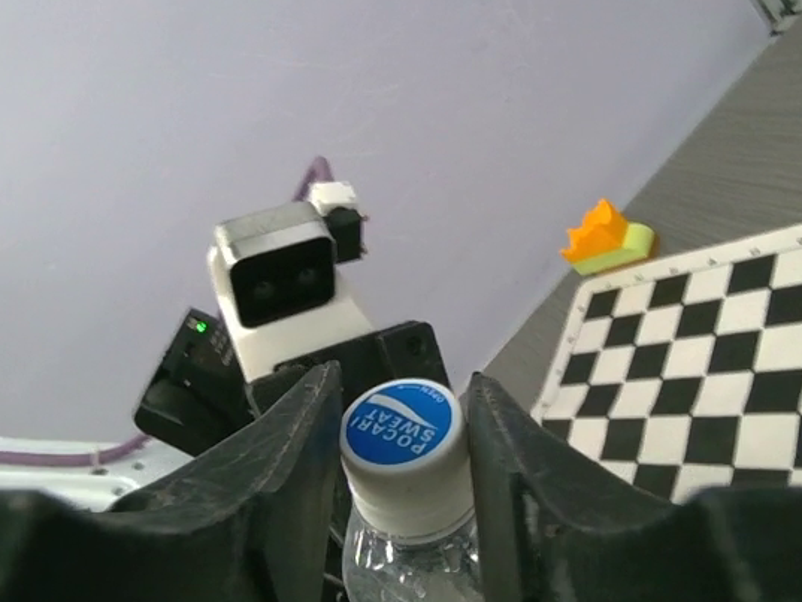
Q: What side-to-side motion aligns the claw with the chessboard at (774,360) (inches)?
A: 10 in to the right
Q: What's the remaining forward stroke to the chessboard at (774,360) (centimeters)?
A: about 17 cm
